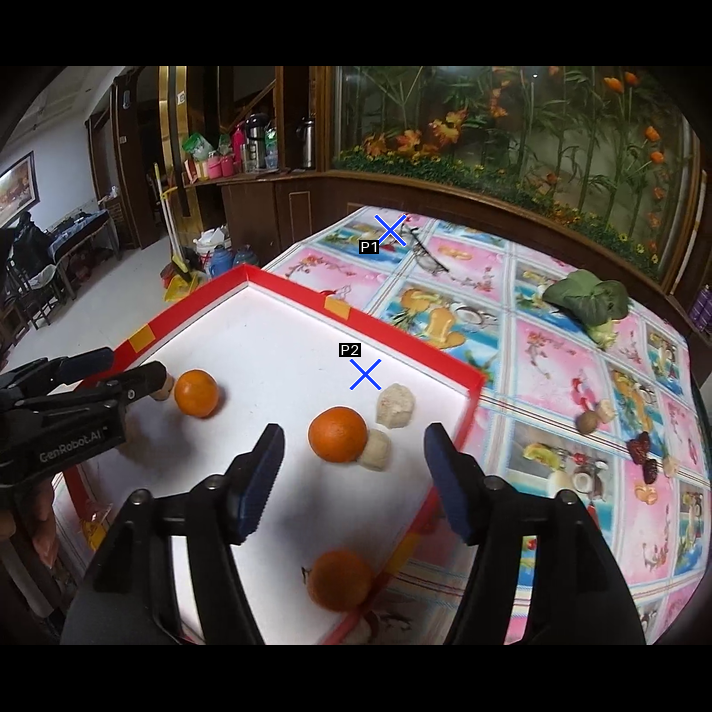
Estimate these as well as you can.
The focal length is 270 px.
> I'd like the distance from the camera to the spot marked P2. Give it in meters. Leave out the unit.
0.201
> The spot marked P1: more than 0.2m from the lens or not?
yes
